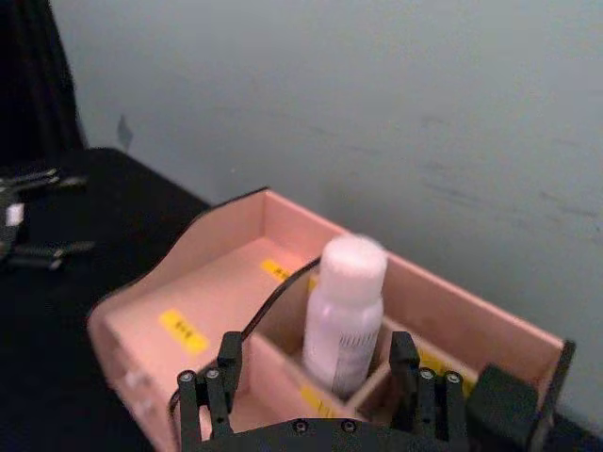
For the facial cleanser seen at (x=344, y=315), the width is 43 mm.
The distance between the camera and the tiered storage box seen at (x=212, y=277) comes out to 336 mm.
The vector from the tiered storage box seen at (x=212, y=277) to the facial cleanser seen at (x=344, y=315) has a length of 170 mm.
